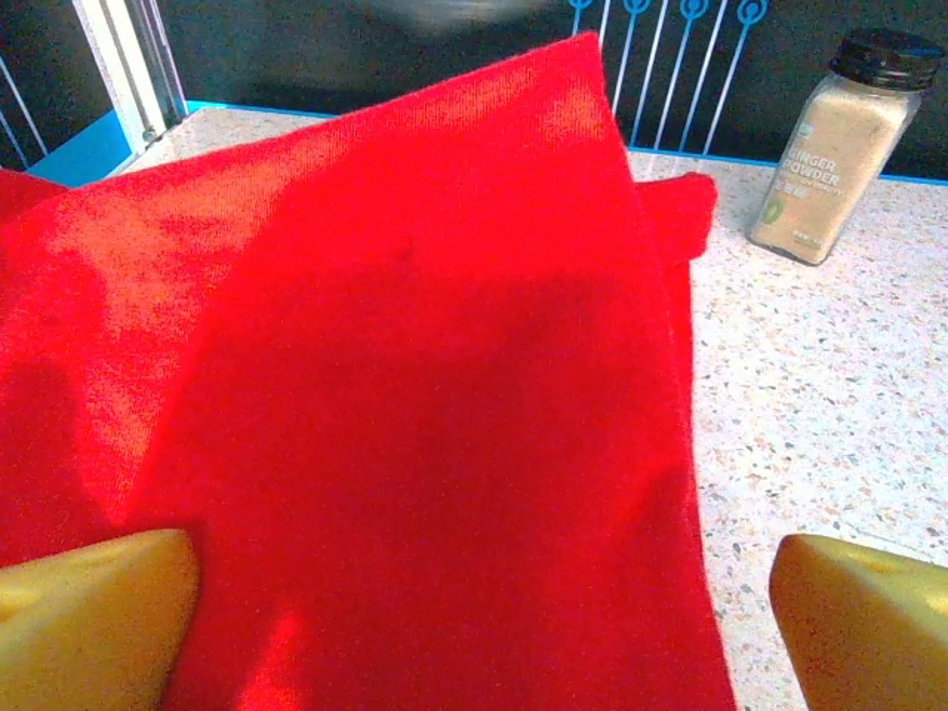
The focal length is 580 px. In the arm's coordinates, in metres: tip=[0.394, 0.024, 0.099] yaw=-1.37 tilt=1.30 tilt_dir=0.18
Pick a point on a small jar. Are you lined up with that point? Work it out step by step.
Small jar: at (845, 141)
Going straight down, the gripper lands at: (481, 566)
Gap right in the image ~ 0.172 m
Gap up in the image ~ 0.222 m
Image right, in the arm's axes = (cos(yaw), sin(yaw)) = (cos(-1.37), sin(-1.37)) = (0.199, -0.980)
Image up, in the arm's axes = (-sin(yaw), cos(yaw)) = (0.980, 0.199)
Move = gap right * image right + gap up * image up = 0.172 * (0.199, -0.980) + 0.222 * (0.980, 0.199) = (0.252, -0.124) m
Target = tip + move = (0.394, 0.024) + (0.252, -0.124) = (0.646, -0.100) m
Distance to move = sqrt(0.252**2 + (-0.124)**2) = 0.281 m
Lined up (within 0.02 m)? 0.281 >= 0.02, so no
